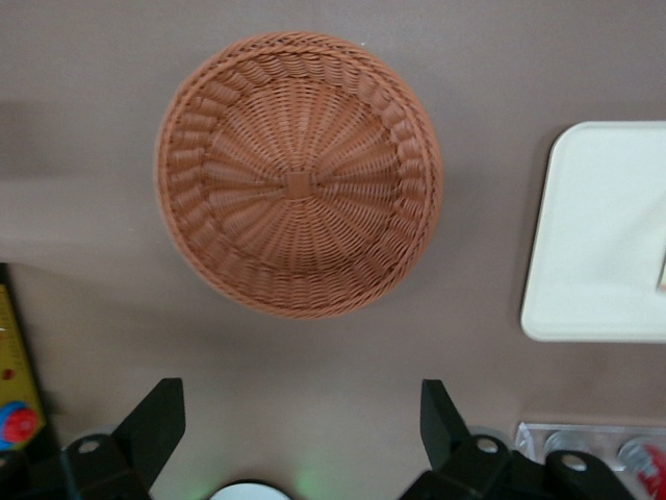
Among the basket at x=300, y=172 and the tray at x=593, y=229, the end effector's fingertips are closer to the basket.
